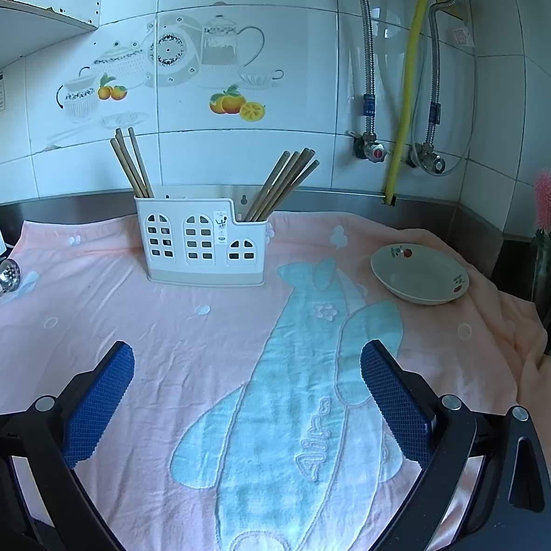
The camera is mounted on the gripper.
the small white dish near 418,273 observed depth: 0.449 m
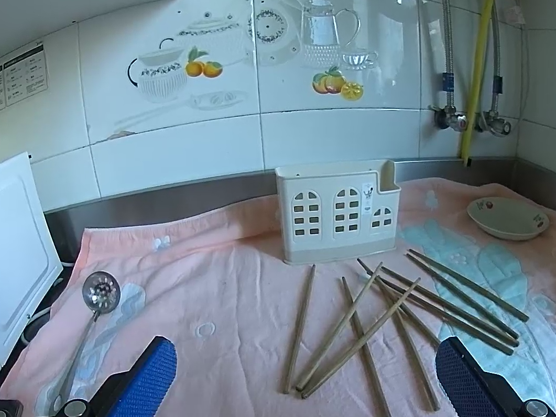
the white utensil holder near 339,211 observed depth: 0.479 m
